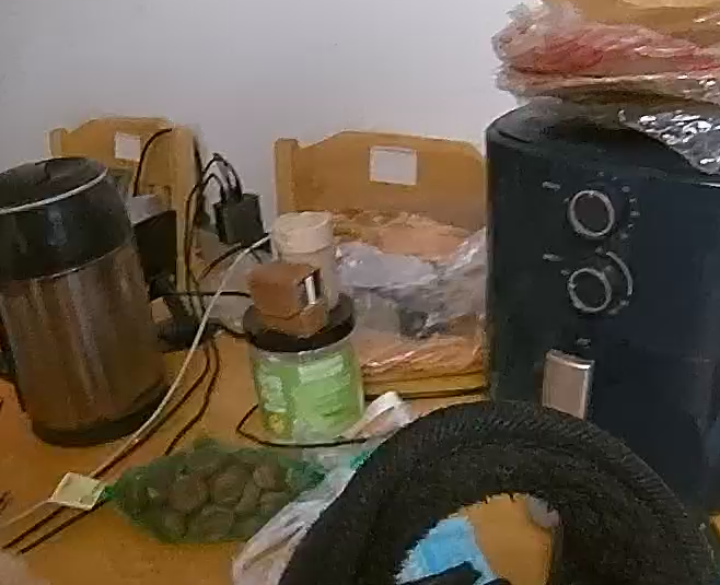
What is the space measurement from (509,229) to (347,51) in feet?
2.004

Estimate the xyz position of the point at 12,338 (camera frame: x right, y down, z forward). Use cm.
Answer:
(-33.0, 3.5, 73.7)

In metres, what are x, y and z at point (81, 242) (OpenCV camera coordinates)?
(-0.245, -0.051, 0.705)

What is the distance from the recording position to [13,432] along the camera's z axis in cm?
80.1

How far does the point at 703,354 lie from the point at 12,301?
1.917 feet

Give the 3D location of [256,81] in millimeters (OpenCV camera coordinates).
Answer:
(-154, -333, 1249)

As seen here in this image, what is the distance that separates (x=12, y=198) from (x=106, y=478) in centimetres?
27.1

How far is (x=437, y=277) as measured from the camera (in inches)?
35.03

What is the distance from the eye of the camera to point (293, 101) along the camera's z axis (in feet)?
3.982

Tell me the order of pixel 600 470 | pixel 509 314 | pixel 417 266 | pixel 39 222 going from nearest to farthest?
pixel 600 470
pixel 509 314
pixel 39 222
pixel 417 266

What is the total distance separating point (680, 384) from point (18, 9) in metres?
1.559

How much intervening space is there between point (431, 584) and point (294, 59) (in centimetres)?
86.4

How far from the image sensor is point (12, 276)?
0.703m

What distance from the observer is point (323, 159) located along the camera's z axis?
45.52 inches

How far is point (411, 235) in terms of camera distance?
965mm

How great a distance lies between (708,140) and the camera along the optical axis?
0.456 metres

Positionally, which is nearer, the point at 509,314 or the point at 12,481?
the point at 509,314

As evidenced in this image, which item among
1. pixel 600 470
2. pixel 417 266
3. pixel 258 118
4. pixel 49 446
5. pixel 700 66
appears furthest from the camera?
pixel 258 118

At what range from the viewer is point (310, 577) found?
4.03 inches

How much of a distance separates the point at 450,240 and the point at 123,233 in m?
0.386

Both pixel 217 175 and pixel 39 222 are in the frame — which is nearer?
pixel 39 222

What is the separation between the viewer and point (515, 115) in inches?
24.58

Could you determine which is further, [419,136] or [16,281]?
[419,136]
